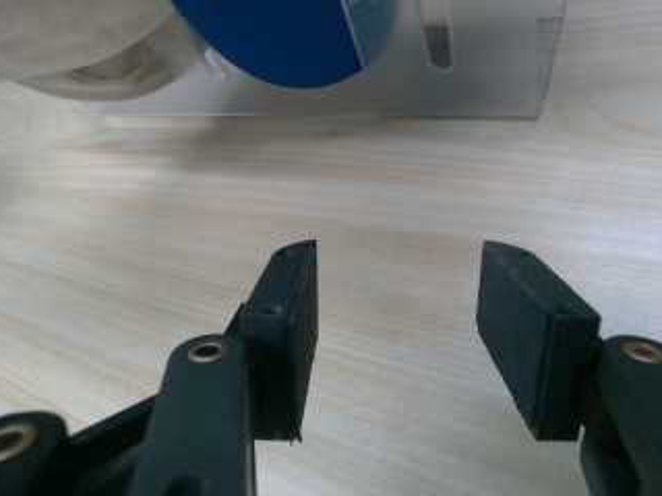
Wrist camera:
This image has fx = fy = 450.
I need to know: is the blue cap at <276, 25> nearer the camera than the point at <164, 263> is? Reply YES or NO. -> YES
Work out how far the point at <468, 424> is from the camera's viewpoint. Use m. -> 0.131 m
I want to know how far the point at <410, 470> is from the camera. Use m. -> 0.132 m
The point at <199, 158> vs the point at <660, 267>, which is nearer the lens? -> the point at <660, 267>
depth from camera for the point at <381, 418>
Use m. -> 0.143 m
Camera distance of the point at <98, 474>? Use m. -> 0.061 m
